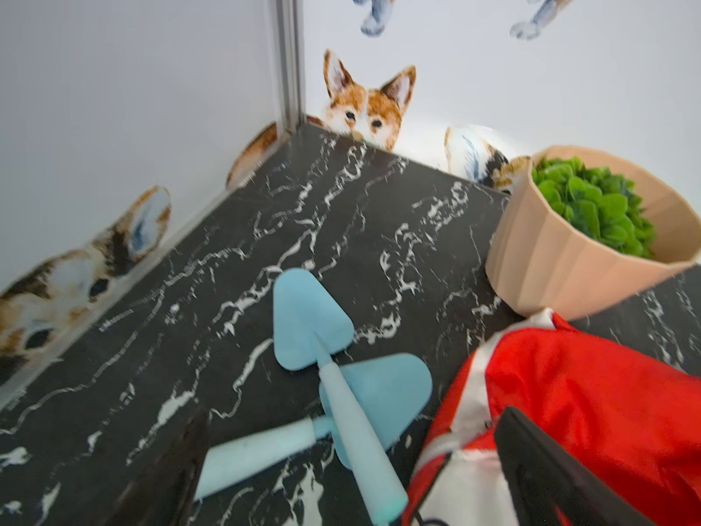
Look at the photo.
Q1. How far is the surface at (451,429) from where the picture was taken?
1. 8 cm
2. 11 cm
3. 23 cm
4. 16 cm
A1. 3

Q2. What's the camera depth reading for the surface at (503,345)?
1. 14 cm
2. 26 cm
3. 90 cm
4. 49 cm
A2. 2

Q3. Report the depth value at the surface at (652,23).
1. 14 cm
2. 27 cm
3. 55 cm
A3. 2

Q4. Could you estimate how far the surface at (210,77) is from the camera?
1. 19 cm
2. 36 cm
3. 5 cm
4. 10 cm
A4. 2

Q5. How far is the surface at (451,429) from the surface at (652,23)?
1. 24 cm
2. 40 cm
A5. 2

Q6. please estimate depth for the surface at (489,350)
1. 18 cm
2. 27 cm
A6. 2

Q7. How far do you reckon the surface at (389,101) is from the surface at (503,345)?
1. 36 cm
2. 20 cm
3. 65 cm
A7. 1

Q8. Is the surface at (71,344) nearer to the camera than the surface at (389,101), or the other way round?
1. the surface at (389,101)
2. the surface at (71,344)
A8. 2

